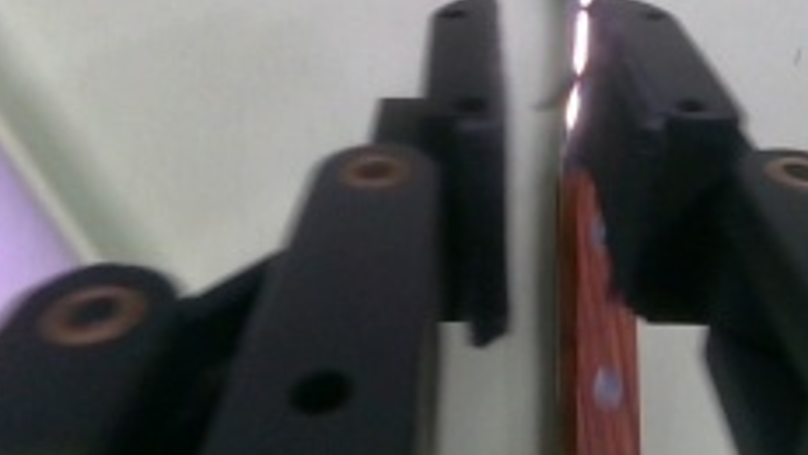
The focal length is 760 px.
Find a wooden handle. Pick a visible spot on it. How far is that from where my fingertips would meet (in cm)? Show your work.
Where the fingertips would meet: pixel (527, 100), depth ≈ 10.8 cm
Wooden handle: pixel (599, 330), depth ≈ 12.4 cm
Forward = object depth - fingertip depth = 12.4 - 10.8 = 1.6 cm
Right of the fingertips ≈ 1.3 cm
Down from the fingertips ≈ 3.7 cm
Straight-line distance = √(forward² + right² + down²) = √(1.6² + 1.3² + 3.7²) = 4.2 cm
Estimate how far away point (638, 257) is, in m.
0.09
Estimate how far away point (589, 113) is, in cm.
11.9
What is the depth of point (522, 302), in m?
0.14
